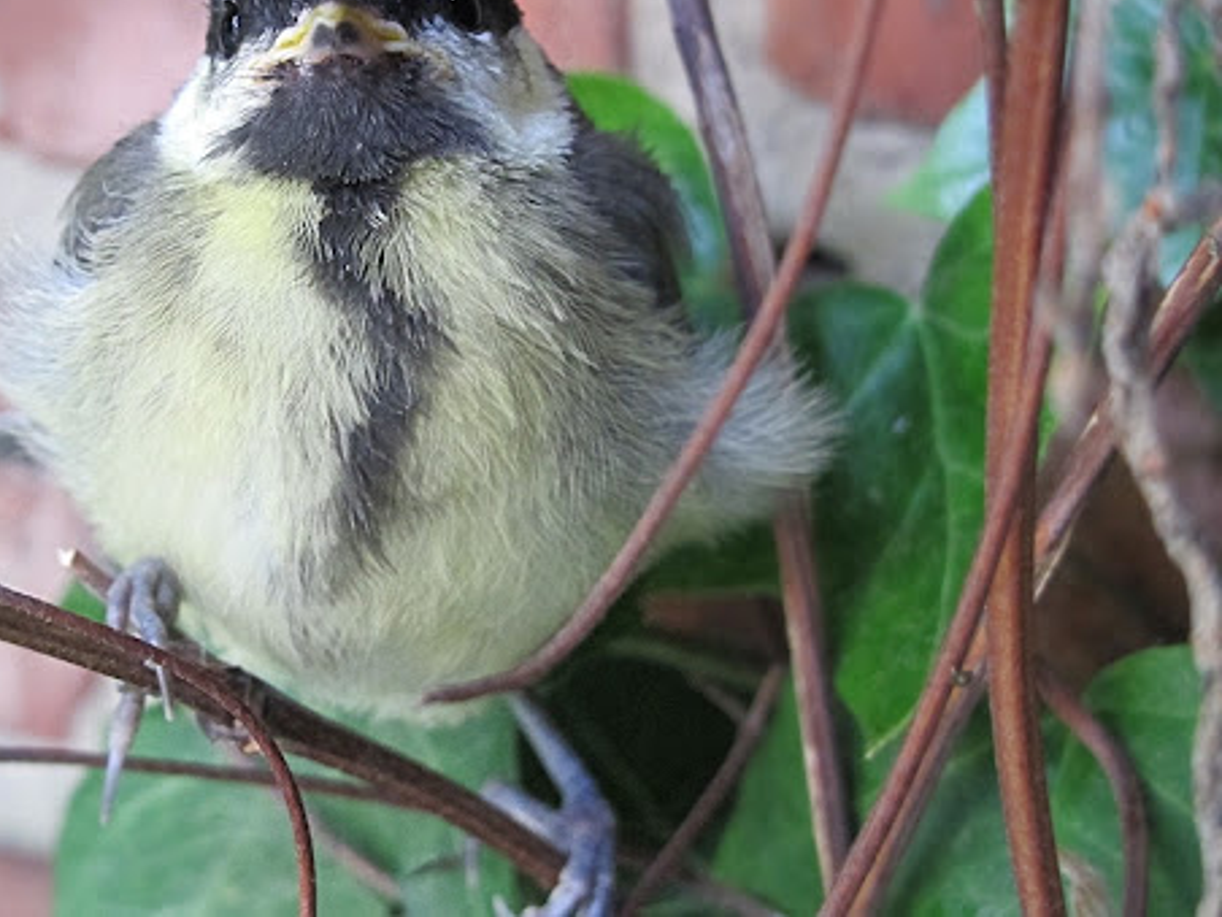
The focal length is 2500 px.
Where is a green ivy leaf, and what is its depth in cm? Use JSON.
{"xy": [901, 463], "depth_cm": 22.7}
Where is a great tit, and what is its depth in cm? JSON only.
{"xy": [377, 317], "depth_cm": 21.5}
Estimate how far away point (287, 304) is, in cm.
21.5
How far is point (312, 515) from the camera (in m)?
0.215
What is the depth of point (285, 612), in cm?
22.3
